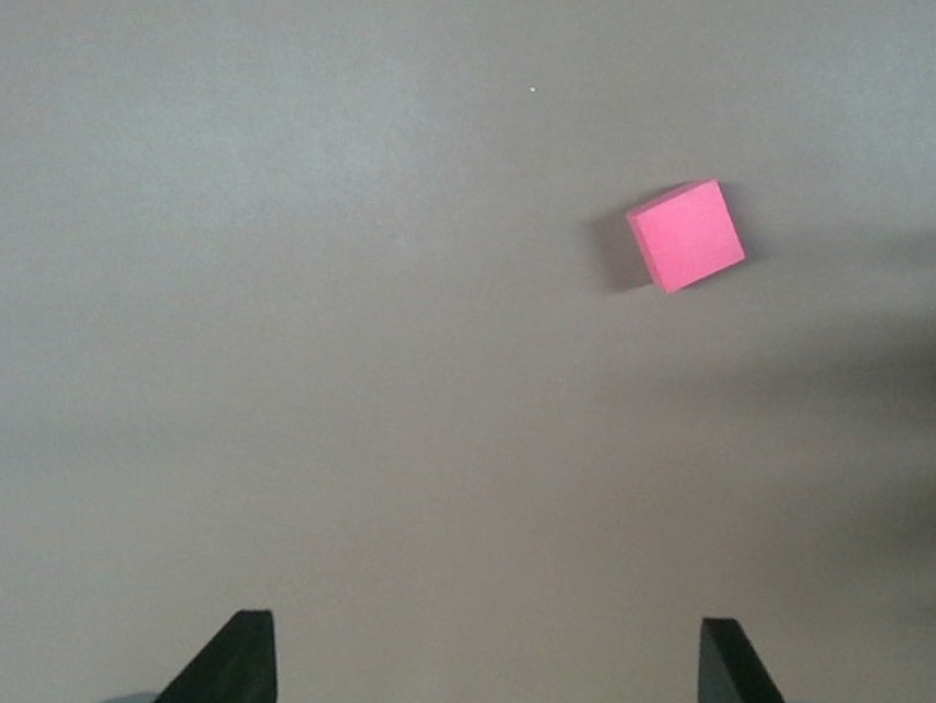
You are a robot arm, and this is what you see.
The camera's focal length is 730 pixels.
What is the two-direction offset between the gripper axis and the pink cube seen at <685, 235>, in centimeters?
right 11.4 centimeters, then up 13.5 centimeters
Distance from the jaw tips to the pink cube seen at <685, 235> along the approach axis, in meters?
about 0.347 meters
